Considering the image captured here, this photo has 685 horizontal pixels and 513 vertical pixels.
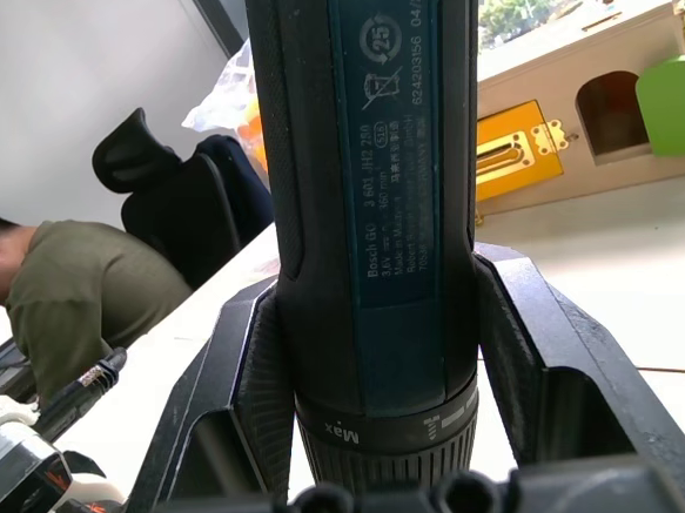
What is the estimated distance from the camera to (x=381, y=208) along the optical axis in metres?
0.07

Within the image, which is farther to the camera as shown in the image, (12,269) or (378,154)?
(12,269)

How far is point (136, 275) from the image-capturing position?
0.85m

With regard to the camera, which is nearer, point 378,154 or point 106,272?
point 378,154

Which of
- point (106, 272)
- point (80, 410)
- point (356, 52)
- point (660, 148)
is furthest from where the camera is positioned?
point (106, 272)

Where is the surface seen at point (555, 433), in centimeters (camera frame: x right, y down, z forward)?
(2.8, 2.3, 6.0)

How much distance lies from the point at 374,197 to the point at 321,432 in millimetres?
46

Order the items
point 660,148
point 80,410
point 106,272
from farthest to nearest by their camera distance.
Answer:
point 106,272
point 660,148
point 80,410

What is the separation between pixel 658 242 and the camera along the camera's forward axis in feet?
0.82

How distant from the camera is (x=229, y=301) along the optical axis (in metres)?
0.08

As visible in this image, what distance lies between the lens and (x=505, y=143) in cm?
30.0

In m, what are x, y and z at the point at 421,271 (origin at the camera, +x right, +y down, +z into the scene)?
(0.012, 0.002, 0.071)

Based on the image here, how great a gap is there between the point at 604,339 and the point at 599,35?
252 millimetres

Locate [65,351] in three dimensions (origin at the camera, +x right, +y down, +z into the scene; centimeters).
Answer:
(-49.8, 17.1, 82.5)

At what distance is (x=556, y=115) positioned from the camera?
28.1 cm

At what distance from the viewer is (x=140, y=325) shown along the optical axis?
84.5cm

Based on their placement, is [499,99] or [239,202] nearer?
[499,99]

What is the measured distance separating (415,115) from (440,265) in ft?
0.07

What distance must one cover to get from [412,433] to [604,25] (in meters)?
0.26

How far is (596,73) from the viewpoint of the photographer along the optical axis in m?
0.26

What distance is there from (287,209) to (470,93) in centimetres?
3.2

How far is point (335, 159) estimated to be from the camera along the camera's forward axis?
2.53 inches

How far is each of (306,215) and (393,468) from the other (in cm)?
4.9
